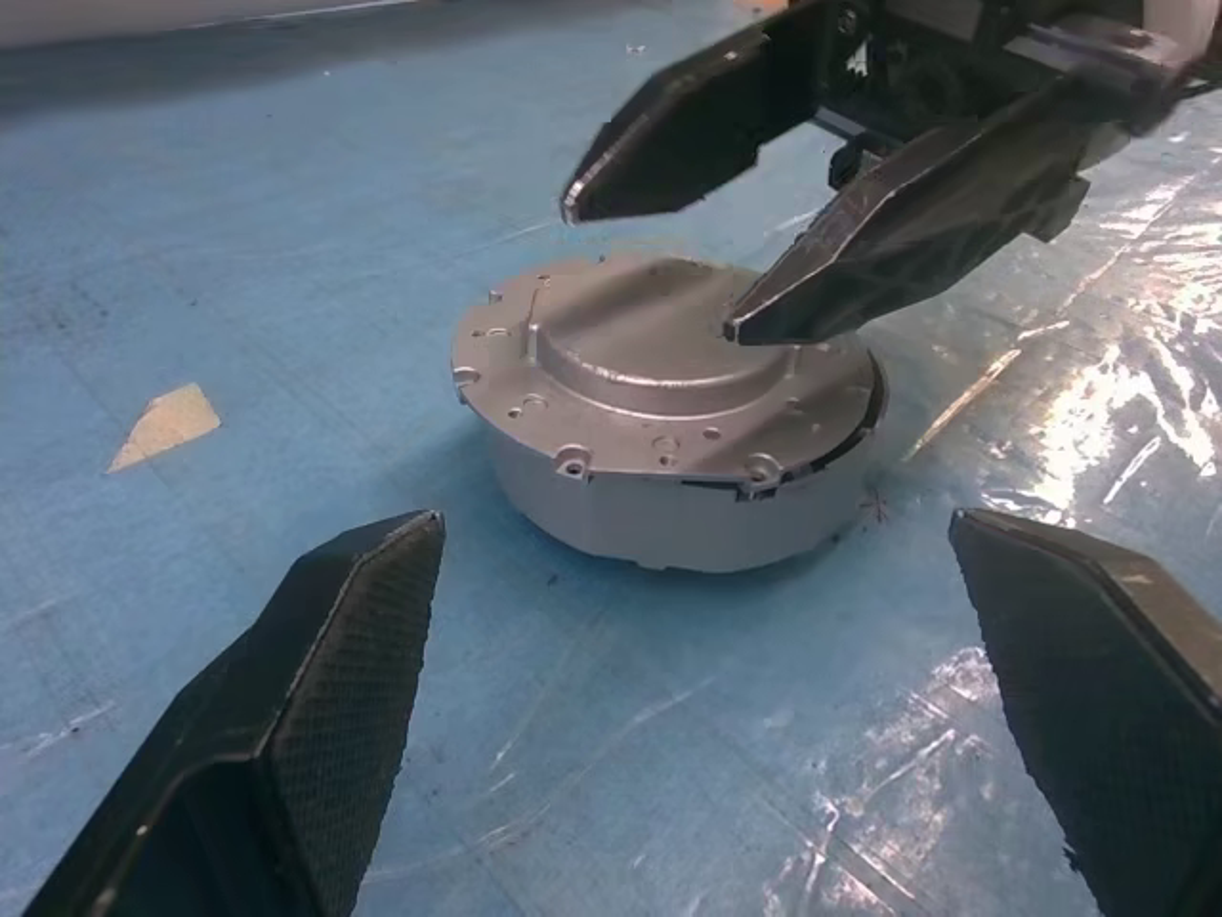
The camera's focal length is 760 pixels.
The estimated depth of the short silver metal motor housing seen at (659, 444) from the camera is 14.3 centimeters.
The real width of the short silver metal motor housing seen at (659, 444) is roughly 8.7 centimeters.
